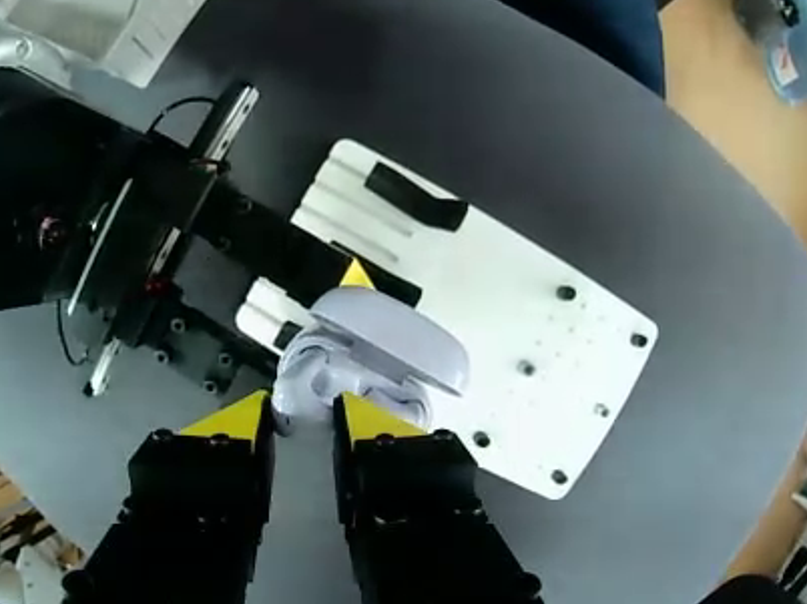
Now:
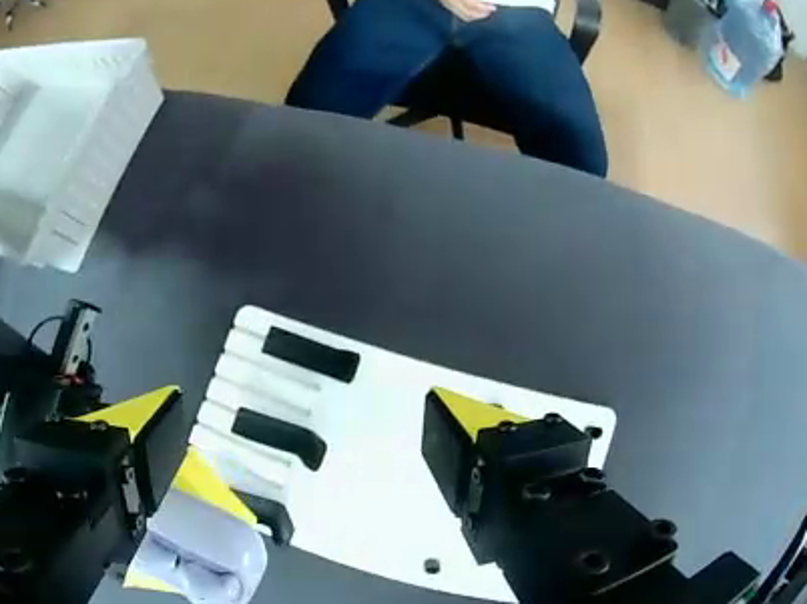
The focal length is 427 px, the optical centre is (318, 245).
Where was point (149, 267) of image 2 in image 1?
hidden
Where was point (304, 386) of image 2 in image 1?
[395, 230]
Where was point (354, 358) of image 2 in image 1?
[459, 208]
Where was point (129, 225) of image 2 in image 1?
[213, 46]
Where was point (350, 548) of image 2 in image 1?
hidden
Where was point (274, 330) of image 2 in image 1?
[381, 166]
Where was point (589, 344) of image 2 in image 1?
[649, 257]
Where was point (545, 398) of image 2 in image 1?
[606, 294]
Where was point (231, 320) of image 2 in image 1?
[326, 152]
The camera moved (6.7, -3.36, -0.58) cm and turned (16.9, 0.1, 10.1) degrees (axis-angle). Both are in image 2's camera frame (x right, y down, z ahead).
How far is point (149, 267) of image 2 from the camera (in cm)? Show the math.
In image 1: hidden, so can't triangulate
Estimated depth ≈ 35.6 cm
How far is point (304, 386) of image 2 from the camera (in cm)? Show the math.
In image 1: (395, 230)
Lens distortion: small
With the camera's turn undone = (395, 230) rotated by (-16.9, -0.1, -10.1) degrees = (404, 344)
Parallax in x = 404 - 304 = 100 px
Pixels from centre = 404 - 318 = 86 px
Depth = (focal length * move right - pixels from centre * move ahead) / parallax = (427 * 6.7 - 86 * (-0.58)) / 100 = (2860.9 - (-49.88)) / 100 = 2910.78 / 100 = 29.1 cm
